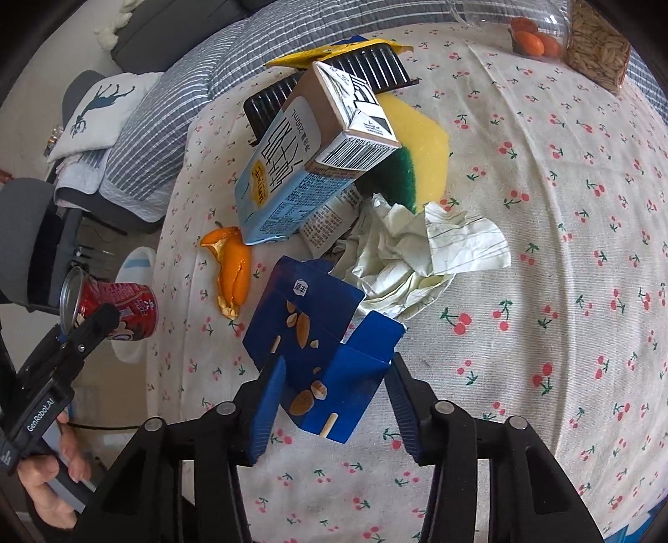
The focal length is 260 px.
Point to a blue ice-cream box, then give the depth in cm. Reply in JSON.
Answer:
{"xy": [321, 355], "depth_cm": 11.2}

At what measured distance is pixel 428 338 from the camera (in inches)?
5.39

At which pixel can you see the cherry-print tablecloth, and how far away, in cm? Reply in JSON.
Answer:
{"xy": [542, 250], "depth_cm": 11.5}

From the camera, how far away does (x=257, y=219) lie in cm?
14.4

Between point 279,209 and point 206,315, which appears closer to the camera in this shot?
point 279,209

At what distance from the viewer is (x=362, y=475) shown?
0.13m

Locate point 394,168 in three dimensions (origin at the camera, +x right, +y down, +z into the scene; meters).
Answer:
(0.029, -0.063, 0.115)

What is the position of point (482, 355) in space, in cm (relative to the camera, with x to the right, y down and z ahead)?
(8.1, 3.4, 12.3)

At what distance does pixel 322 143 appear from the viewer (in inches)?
3.49

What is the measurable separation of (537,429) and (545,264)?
0.10 m

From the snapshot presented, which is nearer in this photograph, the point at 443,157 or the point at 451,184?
the point at 443,157

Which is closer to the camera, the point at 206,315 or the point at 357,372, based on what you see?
the point at 357,372

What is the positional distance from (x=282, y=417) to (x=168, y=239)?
10.25 inches

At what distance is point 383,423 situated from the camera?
0.445 ft

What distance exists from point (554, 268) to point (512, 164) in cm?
7.7

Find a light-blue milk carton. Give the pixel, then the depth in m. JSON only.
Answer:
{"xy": [292, 166], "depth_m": 0.108}

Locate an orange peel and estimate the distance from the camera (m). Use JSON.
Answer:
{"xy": [232, 267], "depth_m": 0.184}

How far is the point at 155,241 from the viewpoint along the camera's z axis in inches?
34.50

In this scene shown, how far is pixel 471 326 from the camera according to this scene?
0.422 feet

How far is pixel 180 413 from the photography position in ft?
0.66

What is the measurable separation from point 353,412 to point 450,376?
5.9cm

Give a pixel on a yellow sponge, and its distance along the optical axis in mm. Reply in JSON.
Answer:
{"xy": [422, 141], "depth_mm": 103}
